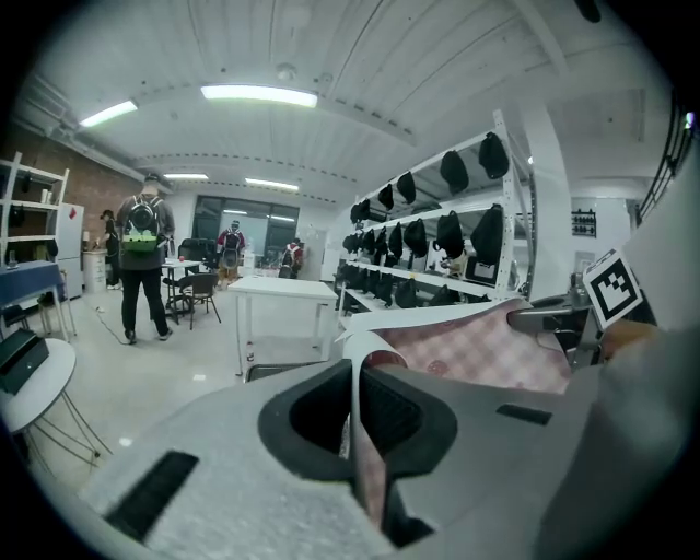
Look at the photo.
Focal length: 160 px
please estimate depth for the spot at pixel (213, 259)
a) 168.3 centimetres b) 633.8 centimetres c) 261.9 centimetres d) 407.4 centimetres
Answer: d)
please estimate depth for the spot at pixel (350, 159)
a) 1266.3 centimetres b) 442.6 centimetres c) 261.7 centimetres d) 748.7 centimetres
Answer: c)
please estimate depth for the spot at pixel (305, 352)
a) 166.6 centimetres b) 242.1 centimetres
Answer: a)
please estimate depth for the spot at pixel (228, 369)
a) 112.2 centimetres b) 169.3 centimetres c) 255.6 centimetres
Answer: a)
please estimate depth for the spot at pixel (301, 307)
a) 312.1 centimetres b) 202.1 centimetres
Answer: a)
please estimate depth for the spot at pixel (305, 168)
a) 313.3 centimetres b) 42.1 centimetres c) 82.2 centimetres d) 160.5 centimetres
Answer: a)
